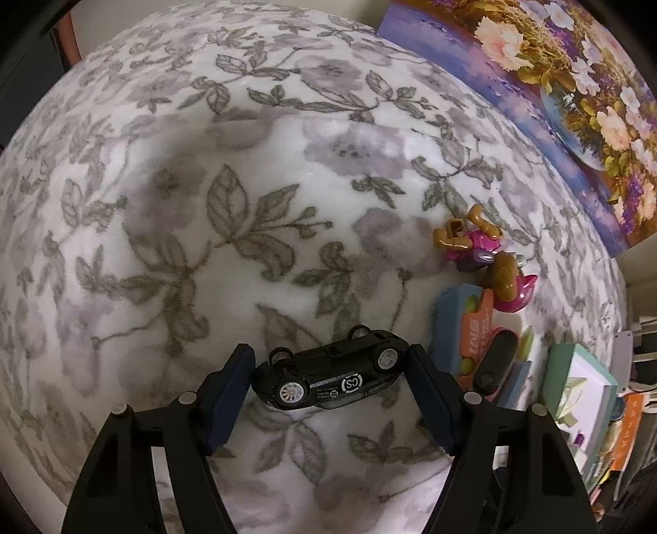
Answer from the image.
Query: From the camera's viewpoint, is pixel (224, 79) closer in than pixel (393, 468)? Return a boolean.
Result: false
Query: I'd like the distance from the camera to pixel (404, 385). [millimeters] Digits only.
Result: 136
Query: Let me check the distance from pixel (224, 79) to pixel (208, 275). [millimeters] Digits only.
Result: 180
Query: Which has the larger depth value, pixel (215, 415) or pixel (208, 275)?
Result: pixel (208, 275)
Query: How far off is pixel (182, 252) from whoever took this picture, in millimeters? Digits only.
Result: 125
